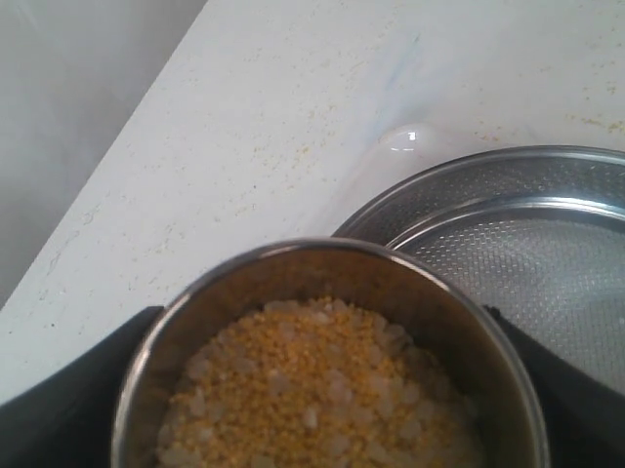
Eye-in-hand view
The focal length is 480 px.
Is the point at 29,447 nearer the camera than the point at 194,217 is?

yes

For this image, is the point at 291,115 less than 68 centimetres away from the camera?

yes

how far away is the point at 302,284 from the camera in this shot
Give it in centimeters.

10.8

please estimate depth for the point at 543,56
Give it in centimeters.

30.8

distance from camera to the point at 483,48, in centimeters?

33.3

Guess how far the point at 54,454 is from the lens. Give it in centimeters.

6.7

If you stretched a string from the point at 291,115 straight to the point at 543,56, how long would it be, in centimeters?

18.0

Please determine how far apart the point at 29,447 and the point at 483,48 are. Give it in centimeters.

34.4

